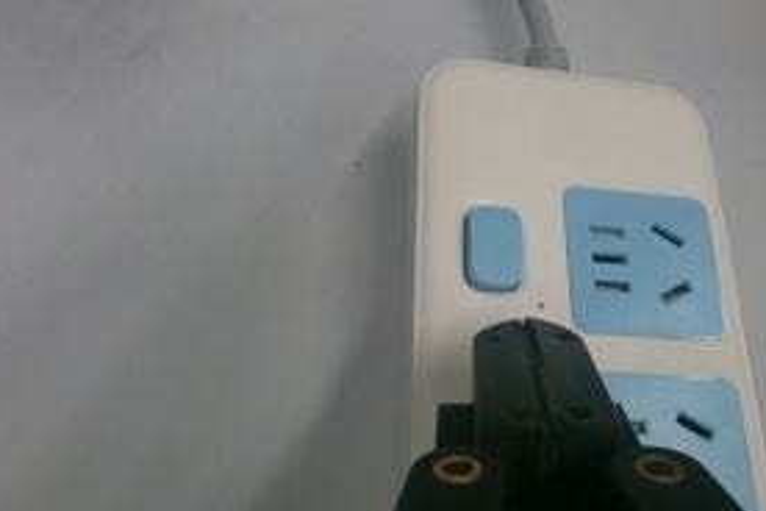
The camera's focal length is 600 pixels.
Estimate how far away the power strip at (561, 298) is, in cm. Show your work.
Physical size: about 7.0 cm
Edge pixels: (408, 295), (735, 302)
Size in pixels = sqrt((735 - 408)^2 + (302 - 295)^2) = 327 px
Distance = focal length * physical size / size in pixels = 600 * 7.0 / 327 = 12.8 cm
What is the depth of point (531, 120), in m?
0.14
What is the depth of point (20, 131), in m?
0.14
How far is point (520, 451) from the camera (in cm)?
7.4
